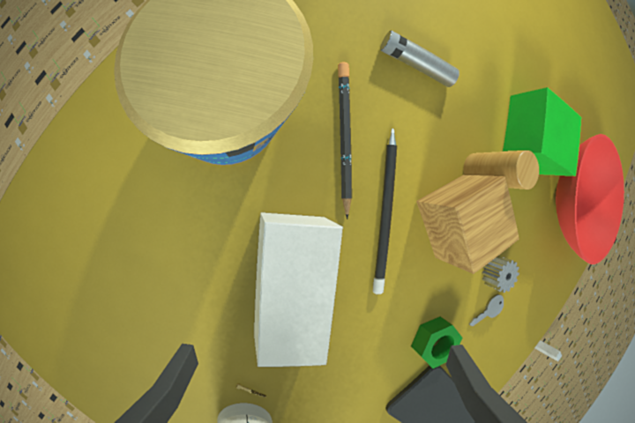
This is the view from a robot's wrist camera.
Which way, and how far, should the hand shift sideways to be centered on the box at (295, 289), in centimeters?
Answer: left: 1.5 centimeters
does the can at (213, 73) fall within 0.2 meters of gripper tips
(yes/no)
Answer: yes
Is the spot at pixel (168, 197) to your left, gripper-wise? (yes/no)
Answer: yes
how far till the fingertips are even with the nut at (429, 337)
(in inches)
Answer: 4.1 inches
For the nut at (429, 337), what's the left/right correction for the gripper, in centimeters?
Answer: right: 9.0 centimeters
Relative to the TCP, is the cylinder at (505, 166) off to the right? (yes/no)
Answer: yes
